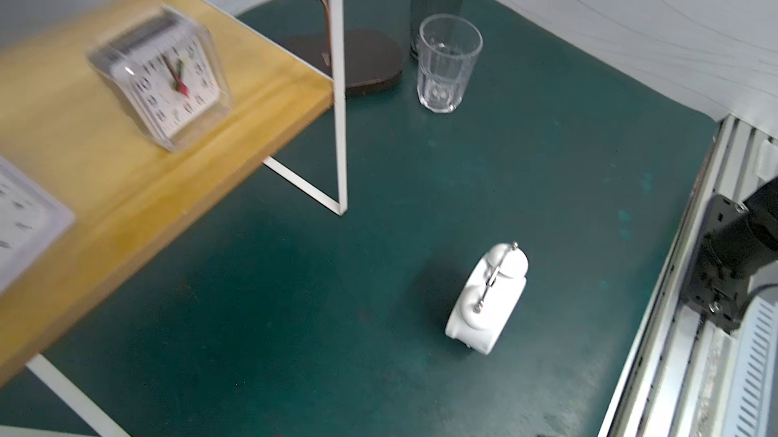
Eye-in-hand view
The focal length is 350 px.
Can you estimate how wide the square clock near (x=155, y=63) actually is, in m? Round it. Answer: ~0.06 meters
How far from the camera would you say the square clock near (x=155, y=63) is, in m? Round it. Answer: ~0.19 meters
